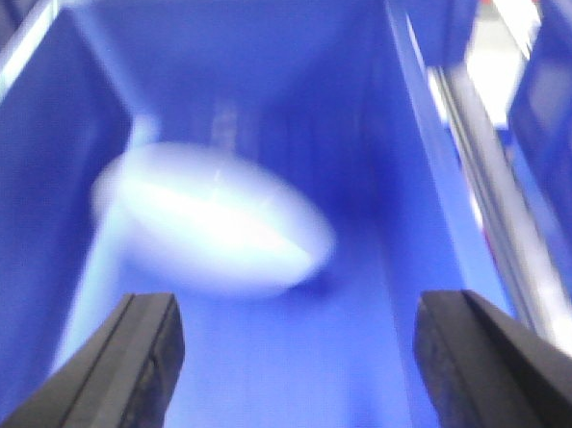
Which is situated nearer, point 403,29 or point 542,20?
point 403,29

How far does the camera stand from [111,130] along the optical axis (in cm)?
57.3

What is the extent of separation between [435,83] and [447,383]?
1.876ft

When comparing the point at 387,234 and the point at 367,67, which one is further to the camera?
the point at 367,67

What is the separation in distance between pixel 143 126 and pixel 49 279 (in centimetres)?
23.5

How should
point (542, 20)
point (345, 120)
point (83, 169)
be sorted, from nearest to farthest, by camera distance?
point (542, 20) → point (83, 169) → point (345, 120)

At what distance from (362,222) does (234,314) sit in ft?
0.517

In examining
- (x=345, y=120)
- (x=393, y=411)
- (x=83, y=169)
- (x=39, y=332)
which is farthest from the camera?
(x=345, y=120)

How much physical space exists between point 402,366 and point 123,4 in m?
0.437

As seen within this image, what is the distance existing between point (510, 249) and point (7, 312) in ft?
1.482

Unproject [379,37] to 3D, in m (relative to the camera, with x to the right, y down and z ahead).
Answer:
(0.091, -0.172, 0.458)

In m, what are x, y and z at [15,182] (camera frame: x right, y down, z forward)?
(-0.221, -0.026, 0.395)

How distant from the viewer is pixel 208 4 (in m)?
0.483

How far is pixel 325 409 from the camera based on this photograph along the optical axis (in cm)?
36.0

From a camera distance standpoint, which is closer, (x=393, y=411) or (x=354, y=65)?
(x=393, y=411)

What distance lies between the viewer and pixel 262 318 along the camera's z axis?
0.413 m

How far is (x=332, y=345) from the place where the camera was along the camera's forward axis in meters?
0.394

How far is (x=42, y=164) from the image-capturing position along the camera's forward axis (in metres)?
0.435

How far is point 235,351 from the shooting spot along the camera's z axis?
1.296 ft

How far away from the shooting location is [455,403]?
3.43 inches

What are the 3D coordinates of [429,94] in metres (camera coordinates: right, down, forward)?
(0.105, -0.088, 0.348)

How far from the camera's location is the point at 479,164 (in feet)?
1.782
